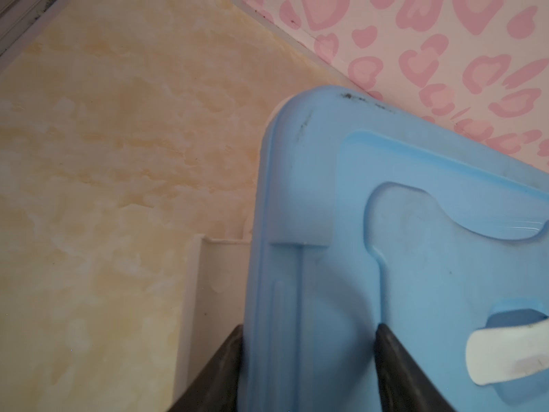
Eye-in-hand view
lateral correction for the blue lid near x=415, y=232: right by 54 millimeters
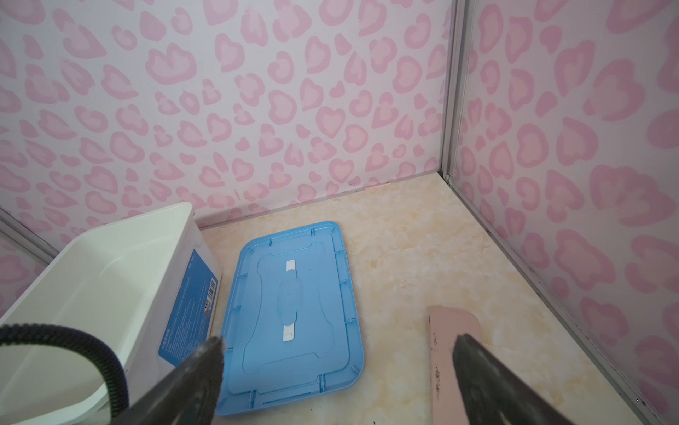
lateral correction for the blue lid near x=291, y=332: left by 77 millimeters
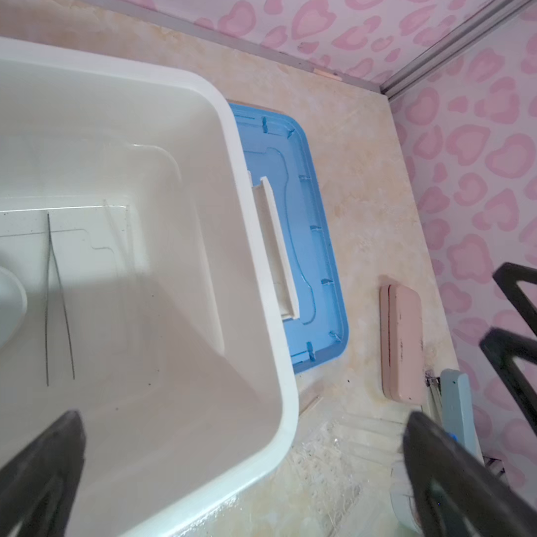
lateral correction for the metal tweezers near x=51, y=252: left by 170 millimeters
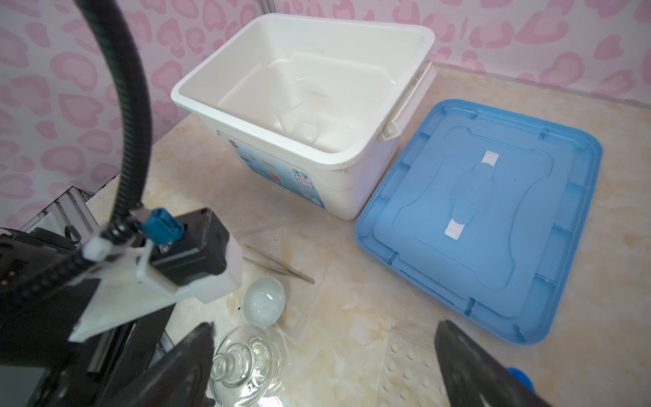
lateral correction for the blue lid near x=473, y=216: right by 220 millimeters
